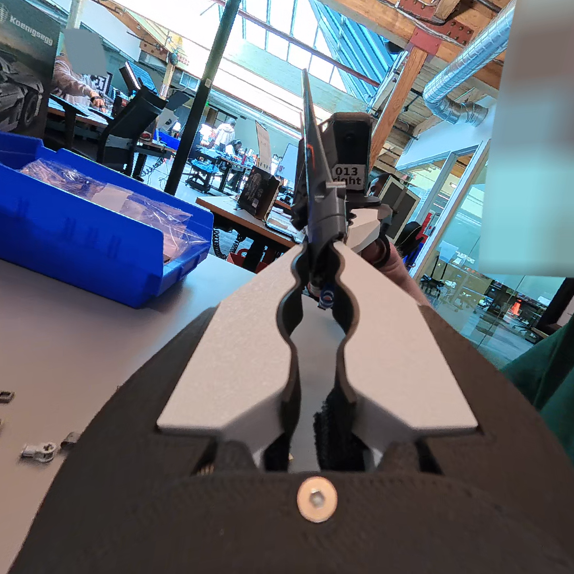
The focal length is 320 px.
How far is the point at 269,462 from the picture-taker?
0.264m

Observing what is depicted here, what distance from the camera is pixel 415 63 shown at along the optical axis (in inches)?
136.51

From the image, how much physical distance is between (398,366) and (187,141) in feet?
5.266

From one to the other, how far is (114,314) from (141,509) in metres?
0.355

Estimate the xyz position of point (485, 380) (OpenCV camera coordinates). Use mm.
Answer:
(45, 21, 69)

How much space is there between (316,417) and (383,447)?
286mm

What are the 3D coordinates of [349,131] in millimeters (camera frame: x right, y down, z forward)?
(64, -155, 308)

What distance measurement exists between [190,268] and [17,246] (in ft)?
0.612

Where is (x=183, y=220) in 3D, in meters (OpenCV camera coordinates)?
(-0.159, -0.108, 0.527)

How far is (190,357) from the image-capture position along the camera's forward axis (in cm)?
8.1

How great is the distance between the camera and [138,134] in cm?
239.1

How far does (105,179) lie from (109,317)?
28.4cm

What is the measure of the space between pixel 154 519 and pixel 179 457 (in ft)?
0.038

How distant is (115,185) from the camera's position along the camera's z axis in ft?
1.731

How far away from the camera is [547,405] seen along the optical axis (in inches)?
11.35

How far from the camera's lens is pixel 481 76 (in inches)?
134.95

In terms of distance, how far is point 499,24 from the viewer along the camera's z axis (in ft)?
7.240

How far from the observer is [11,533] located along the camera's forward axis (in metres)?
0.175
